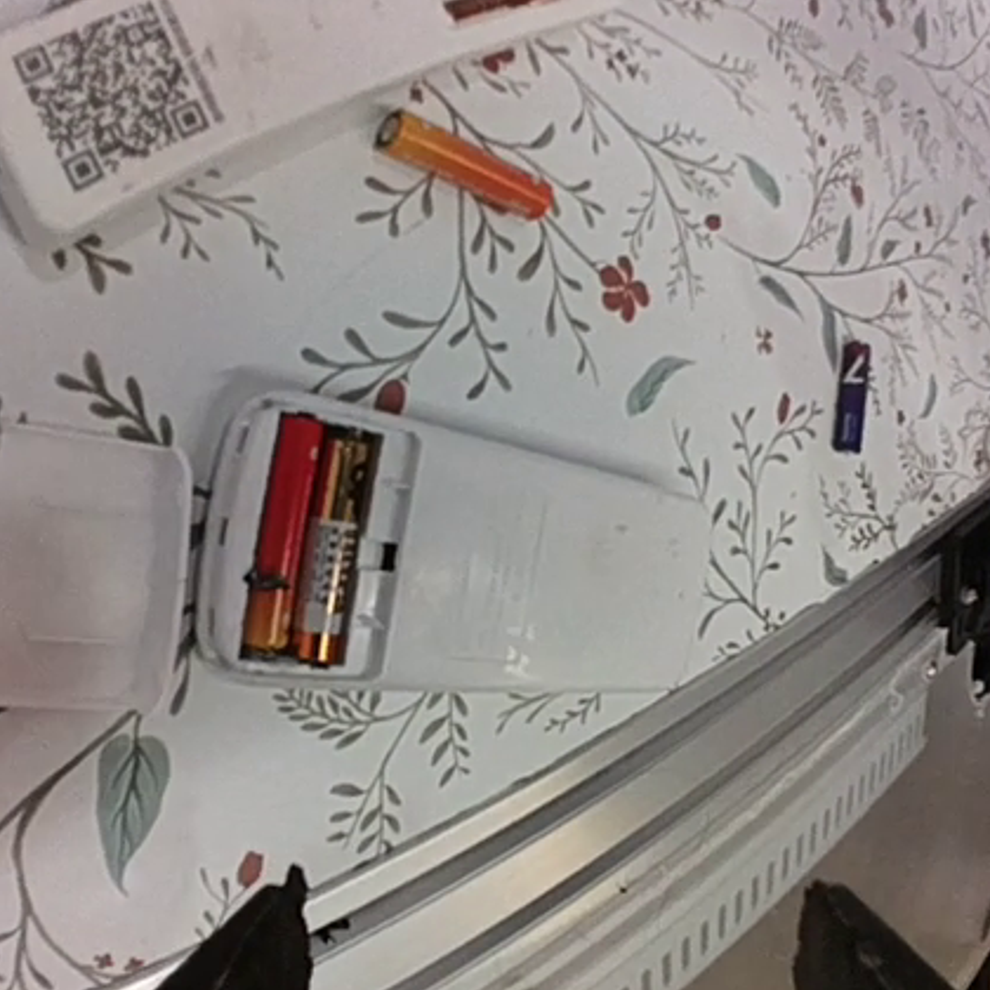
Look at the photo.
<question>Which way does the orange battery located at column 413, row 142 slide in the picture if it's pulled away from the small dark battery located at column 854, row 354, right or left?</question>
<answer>Left.</answer>
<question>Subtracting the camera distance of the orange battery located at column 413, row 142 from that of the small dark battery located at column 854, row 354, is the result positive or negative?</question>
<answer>Positive.</answer>
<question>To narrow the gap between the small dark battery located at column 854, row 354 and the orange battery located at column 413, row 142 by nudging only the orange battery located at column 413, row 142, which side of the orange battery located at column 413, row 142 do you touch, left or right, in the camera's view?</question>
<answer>Left.</answer>
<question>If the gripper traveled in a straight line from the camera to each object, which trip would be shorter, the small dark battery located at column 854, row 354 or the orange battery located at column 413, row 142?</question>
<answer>The orange battery.</answer>
